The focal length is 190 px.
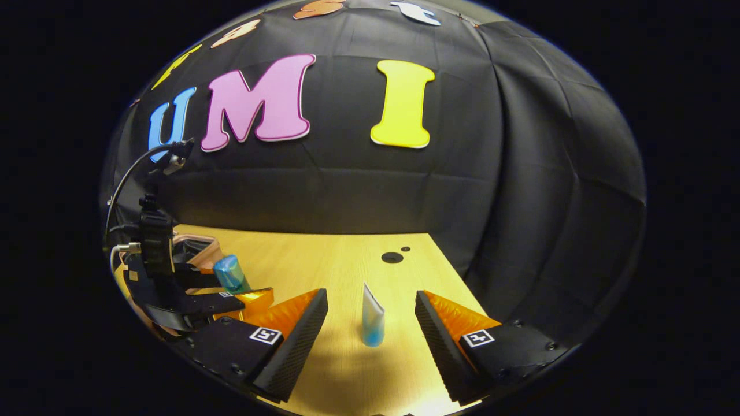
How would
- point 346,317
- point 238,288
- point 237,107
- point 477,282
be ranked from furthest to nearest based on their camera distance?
point 477,282, point 237,107, point 346,317, point 238,288

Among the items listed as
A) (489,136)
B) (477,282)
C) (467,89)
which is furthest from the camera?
(477,282)

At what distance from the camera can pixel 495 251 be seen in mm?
538

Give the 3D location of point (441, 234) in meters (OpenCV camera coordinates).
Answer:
(0.249, 0.087, 0.610)

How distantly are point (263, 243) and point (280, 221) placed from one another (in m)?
0.10

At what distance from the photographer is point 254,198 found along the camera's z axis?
0.48 metres

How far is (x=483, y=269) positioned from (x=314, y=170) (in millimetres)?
701

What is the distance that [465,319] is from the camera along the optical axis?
0.08 m

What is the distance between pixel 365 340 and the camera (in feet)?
0.68

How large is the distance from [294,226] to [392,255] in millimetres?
322

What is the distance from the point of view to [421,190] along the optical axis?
1.711 ft

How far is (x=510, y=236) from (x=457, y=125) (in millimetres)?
439

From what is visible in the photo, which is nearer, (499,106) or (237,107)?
(237,107)

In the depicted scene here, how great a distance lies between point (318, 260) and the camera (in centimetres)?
44.0

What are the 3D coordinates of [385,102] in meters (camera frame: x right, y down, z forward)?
(0.039, -0.323, 0.395)

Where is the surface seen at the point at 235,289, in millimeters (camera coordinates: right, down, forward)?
(-186, 119, 181)

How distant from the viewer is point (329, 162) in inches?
17.89

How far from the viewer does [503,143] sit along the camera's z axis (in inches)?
18.83

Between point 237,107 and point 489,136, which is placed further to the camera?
point 489,136

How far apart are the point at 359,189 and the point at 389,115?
0.24 m

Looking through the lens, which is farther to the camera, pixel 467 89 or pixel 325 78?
pixel 467 89

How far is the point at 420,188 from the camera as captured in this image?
51.6 centimetres

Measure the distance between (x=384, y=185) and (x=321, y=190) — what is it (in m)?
0.17
